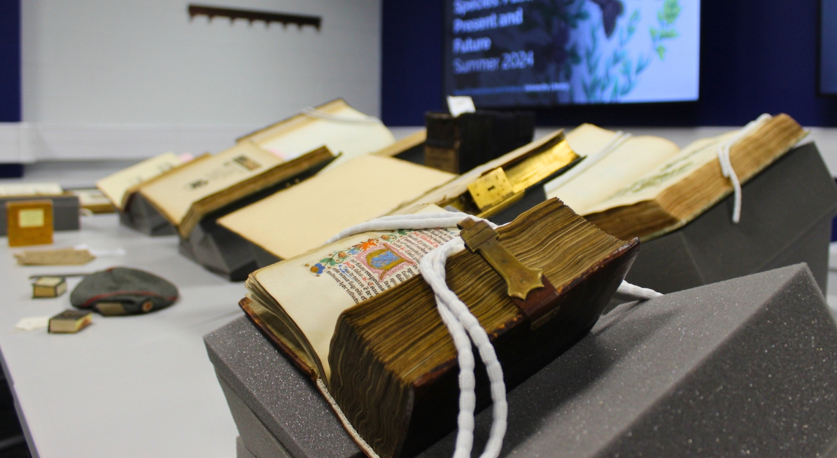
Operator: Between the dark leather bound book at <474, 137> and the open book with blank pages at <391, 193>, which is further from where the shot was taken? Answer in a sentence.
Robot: Checking the open book with blank pages at <391, 193> against the dark leather bound book at <474, 137>, the farther from the camera turns out to be the dark leather bound book.
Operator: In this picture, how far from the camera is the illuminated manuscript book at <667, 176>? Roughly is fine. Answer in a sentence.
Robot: Looking through the camera, the illuminated manuscript book at <667, 176> is about 83 centimetres away.
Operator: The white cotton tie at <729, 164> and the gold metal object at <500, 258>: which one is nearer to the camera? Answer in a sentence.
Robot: Of the gold metal object at <500, 258> and the white cotton tie at <729, 164>, the one nearer the lens is the gold metal object.
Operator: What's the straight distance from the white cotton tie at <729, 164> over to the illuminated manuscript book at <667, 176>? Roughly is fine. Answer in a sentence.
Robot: As the crow flies, the white cotton tie at <729, 164> to the illuminated manuscript book at <667, 176> is 6 centimetres.
